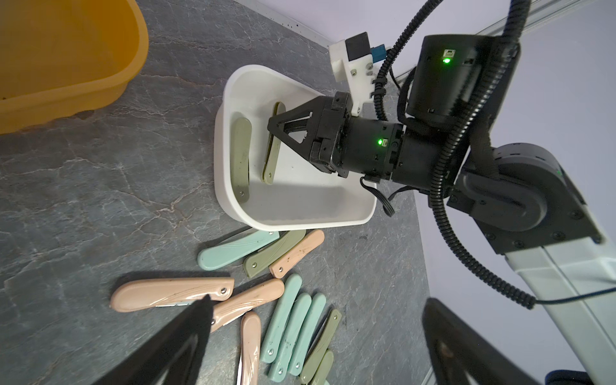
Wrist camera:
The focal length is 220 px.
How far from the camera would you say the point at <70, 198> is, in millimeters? 170 millimeters from the camera.
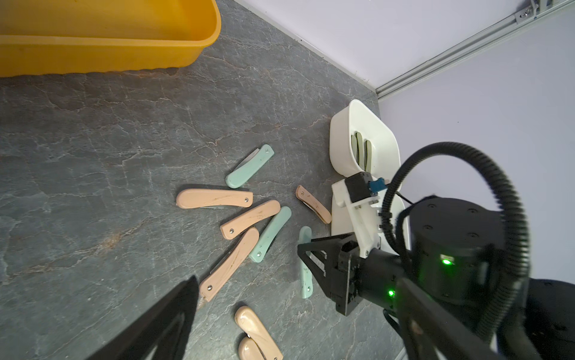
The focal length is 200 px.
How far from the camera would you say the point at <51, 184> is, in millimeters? 179 millimeters from the camera.
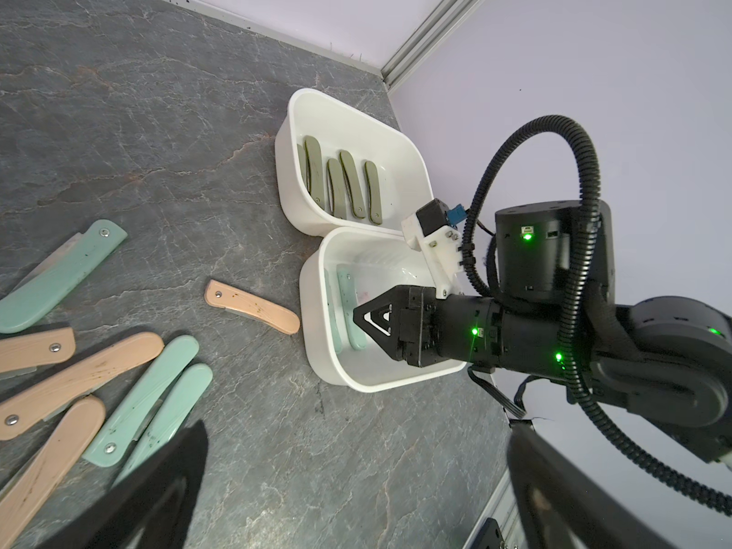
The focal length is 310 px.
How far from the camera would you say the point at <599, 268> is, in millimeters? 186 millimeters from the camera.
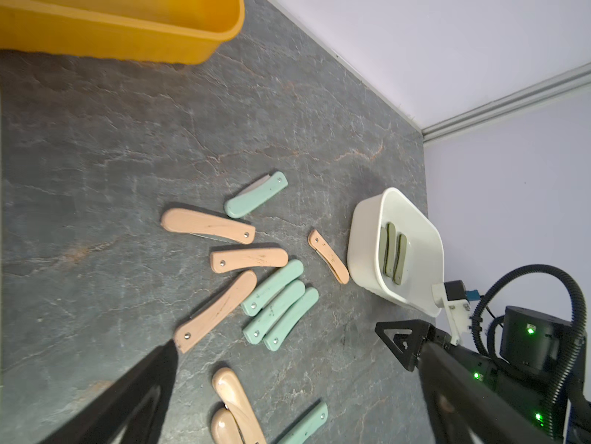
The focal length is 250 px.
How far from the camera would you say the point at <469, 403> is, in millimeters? 71 millimeters from the camera.
